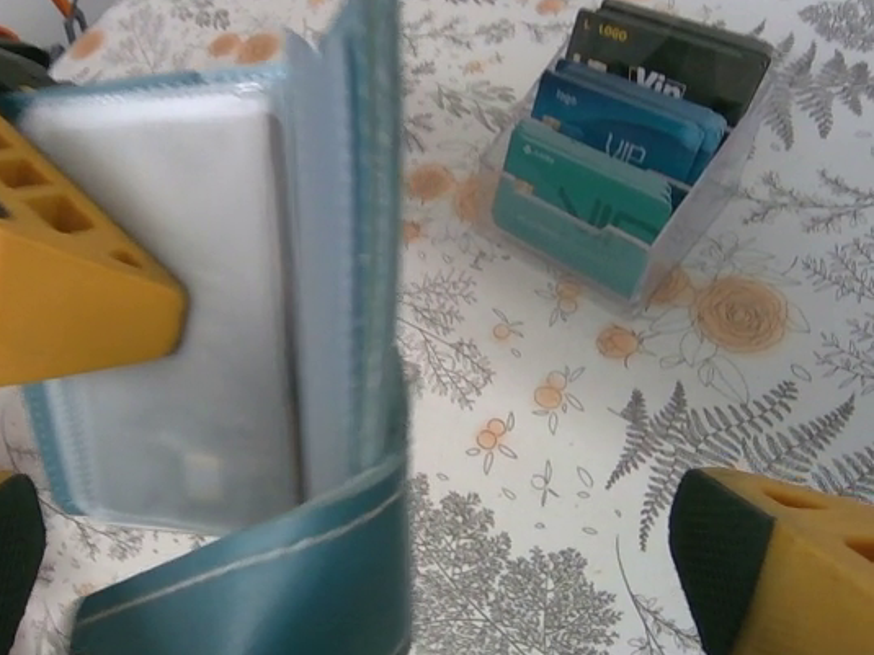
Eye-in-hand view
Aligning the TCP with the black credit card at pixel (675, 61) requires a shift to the right.
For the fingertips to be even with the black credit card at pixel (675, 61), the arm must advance 0.25 meters.
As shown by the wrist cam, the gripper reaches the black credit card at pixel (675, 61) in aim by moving up.
